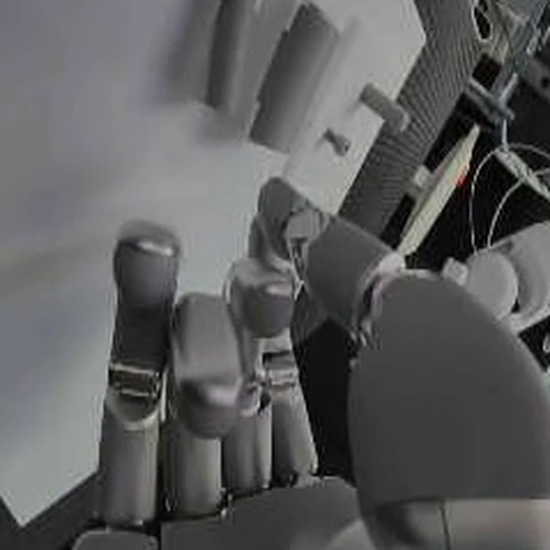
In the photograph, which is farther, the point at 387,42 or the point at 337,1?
the point at 387,42

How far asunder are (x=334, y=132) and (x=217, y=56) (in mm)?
146

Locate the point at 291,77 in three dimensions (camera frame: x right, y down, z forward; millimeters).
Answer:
(6, -75, 136)

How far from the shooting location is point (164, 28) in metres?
0.103

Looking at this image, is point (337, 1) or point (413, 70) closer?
point (337, 1)

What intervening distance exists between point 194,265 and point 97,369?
3.28 inches

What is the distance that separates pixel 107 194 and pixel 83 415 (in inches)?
5.22

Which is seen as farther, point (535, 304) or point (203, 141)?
point (535, 304)

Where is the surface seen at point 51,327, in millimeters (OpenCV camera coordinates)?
(-109, 18, 129)

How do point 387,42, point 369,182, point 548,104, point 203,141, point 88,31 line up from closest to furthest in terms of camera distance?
point 88,31 < point 203,141 < point 387,42 < point 369,182 < point 548,104

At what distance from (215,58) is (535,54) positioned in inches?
53.98

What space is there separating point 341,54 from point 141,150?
0.141 metres

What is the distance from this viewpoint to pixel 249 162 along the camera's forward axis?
0.634 ft

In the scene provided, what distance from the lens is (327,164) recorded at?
0.274 meters

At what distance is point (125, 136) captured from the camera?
0.386 ft

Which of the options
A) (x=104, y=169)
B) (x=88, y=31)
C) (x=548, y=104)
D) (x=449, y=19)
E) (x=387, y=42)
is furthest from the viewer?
(x=548, y=104)

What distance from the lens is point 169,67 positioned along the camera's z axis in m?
0.115

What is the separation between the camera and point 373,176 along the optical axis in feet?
1.404

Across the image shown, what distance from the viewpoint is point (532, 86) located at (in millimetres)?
811

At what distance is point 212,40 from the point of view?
12.0 cm

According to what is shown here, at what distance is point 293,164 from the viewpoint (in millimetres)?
225

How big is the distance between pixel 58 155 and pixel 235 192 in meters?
0.116

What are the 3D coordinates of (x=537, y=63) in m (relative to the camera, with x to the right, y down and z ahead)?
(0.921, -0.652, 0.765)
